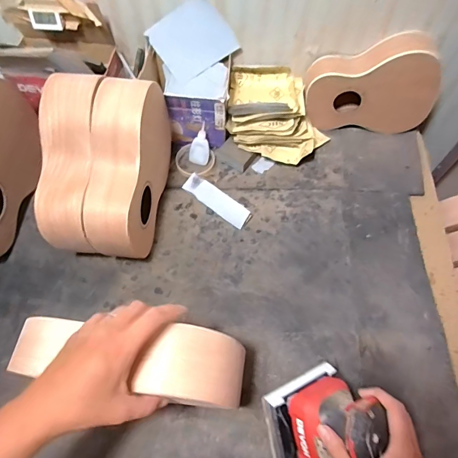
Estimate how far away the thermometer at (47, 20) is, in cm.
69.9
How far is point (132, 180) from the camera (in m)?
0.599
